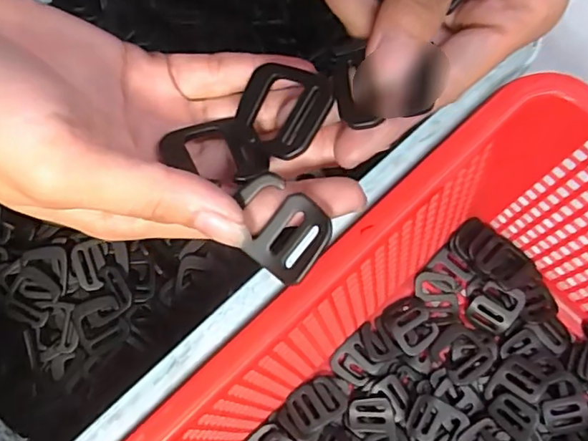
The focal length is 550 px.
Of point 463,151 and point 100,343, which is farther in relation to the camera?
point 100,343

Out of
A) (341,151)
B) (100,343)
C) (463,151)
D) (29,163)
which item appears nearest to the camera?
(29,163)

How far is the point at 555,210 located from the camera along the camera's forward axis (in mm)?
295

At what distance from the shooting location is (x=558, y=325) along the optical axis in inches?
13.15

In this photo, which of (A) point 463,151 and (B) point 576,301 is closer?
(A) point 463,151

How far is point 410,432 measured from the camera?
0.316 m

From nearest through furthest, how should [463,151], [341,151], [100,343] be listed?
[341,151]
[463,151]
[100,343]

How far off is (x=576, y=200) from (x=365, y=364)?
0.147 meters

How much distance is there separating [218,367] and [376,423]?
0.452 feet

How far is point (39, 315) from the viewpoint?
314 mm

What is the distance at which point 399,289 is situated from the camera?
1.122ft

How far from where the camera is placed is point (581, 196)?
275mm

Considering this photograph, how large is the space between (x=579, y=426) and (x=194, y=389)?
0.225 m

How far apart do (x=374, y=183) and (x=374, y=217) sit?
0.020 metres

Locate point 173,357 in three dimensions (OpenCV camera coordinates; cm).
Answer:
(-5.0, 5.7, 22.8)

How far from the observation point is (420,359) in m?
0.333

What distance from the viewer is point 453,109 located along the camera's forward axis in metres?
0.252

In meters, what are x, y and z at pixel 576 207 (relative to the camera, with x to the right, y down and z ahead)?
(0.143, -0.006, 0.284)

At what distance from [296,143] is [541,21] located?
83 millimetres

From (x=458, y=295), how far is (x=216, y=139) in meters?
0.218

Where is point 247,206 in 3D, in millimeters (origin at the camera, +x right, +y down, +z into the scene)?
(-14, -4, 168)

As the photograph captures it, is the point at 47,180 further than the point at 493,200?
No

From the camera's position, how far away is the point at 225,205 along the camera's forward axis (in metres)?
0.157
